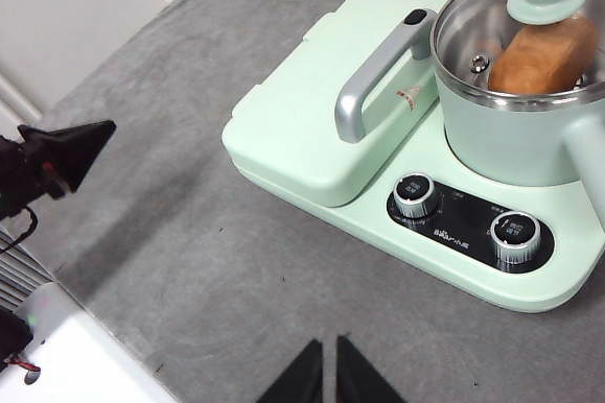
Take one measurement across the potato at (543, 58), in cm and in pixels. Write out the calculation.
Real size: about 7.5 cm
Edge pixels: (491, 70), (597, 46)
Apparent size = sqrt((597 - 491)^2 + (70 - 46)^2) = 109 px
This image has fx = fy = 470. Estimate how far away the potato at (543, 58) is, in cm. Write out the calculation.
Distance from the camera = focal length * real size / apparent size = 470 * 7.5 / 109 = 32.3 cm
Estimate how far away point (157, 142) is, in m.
0.655
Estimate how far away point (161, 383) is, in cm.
44.3
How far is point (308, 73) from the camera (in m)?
0.484
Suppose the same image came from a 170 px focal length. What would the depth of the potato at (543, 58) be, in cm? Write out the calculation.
Distance from the camera = focal length * real size / apparent size = 170 * 7.5 / 109 = 11.7 cm
